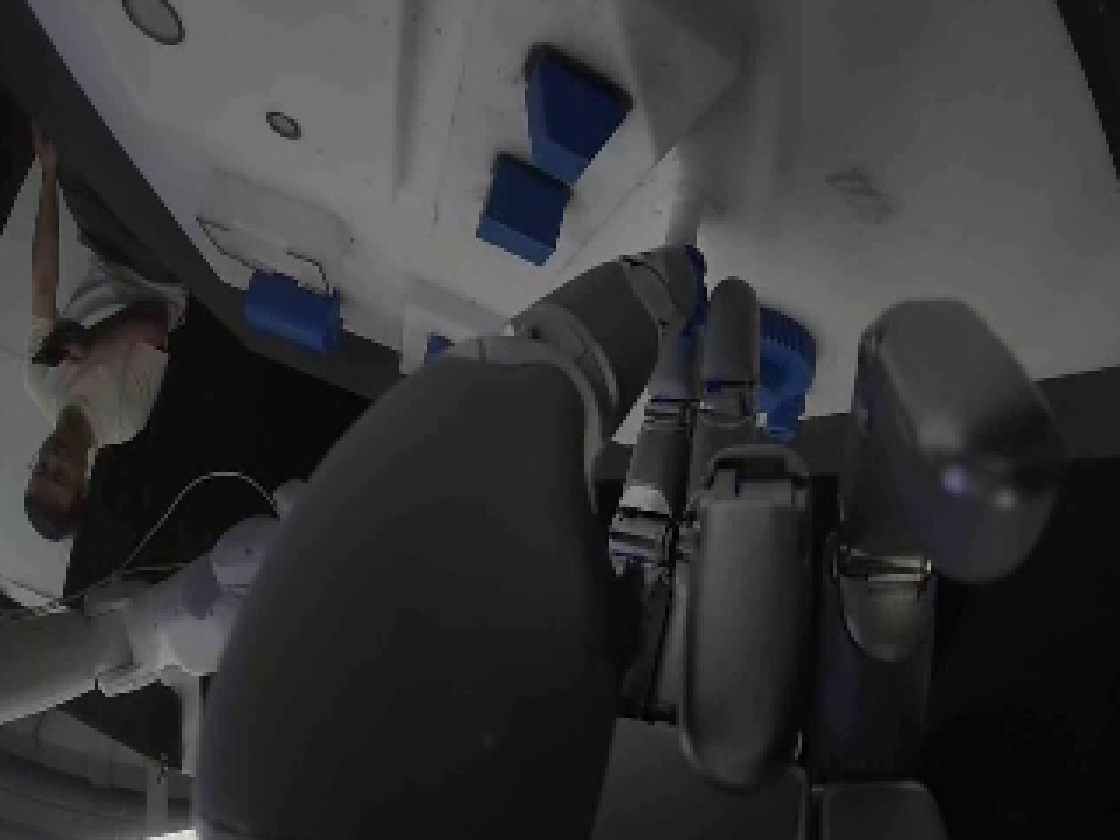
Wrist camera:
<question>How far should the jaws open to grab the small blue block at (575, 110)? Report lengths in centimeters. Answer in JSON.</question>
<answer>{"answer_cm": 1.7}</answer>
